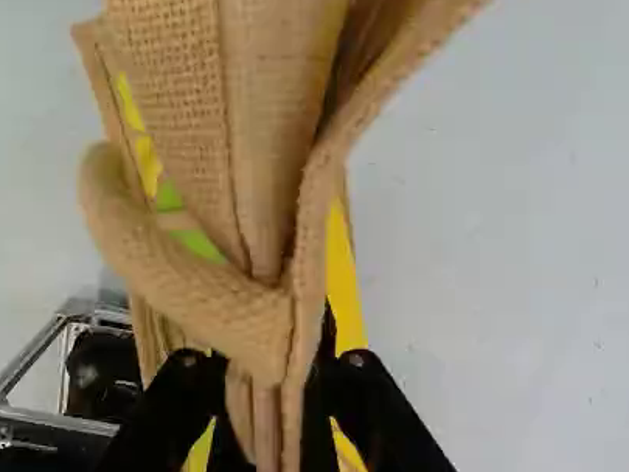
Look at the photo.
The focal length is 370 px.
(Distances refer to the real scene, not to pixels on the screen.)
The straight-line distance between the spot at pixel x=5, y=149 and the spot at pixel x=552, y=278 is 43 in.
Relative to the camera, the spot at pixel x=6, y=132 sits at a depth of 23 in.
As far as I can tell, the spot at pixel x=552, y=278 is 33 in from the camera.
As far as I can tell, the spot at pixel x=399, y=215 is 30 in from the camera.
